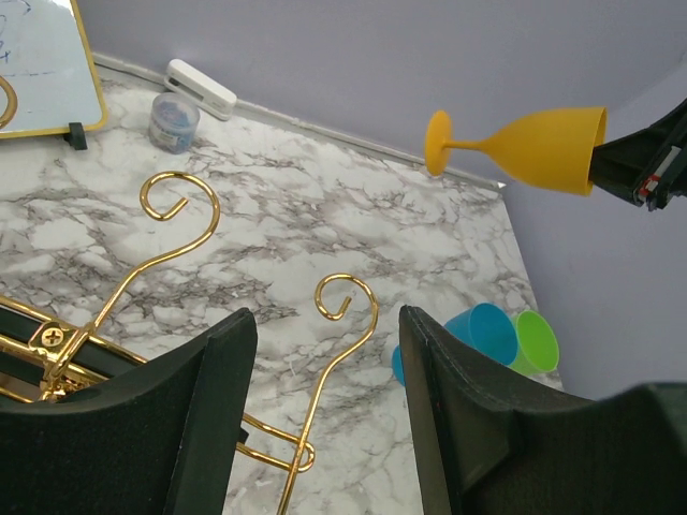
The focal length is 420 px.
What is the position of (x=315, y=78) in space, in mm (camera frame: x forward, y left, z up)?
(675, 52, 297)

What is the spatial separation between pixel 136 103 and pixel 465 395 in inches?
25.35

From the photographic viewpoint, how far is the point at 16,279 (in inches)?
16.56

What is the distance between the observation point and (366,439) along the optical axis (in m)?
0.549

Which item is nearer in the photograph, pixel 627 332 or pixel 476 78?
pixel 476 78

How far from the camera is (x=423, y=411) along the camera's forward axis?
0.109 metres

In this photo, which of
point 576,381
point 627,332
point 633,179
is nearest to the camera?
point 633,179

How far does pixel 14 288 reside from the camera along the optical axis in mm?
417

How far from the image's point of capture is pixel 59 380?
175mm

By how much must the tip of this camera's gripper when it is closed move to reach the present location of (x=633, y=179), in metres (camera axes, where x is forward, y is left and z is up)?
(0.250, -0.282, 0.098)

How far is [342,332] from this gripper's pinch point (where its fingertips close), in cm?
45.8

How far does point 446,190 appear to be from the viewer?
87.9 centimetres

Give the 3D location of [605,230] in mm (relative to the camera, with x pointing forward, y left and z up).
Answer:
(817, -506, 65)

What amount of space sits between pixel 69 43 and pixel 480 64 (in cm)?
58.4

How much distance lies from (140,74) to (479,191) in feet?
2.290

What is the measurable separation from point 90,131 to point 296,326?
1.188 feet

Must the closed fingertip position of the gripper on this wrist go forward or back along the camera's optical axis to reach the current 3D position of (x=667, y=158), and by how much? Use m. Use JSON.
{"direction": "forward", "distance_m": 0.225}

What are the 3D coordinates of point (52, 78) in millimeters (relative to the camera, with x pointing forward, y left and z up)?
(469, 333, 208)

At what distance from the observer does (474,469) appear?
67 millimetres

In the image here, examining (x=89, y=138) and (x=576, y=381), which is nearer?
(x=89, y=138)

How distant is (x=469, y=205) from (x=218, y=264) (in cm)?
57.3

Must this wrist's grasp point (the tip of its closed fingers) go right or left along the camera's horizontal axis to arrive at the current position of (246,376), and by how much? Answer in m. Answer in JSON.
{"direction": "left", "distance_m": 0.025}

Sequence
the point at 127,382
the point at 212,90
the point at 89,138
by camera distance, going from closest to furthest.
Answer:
the point at 127,382, the point at 89,138, the point at 212,90

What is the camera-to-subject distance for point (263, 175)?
25.35 inches

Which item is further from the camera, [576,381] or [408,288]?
[576,381]

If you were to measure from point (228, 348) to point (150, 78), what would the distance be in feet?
2.086

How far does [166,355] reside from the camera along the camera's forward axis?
9.8 centimetres
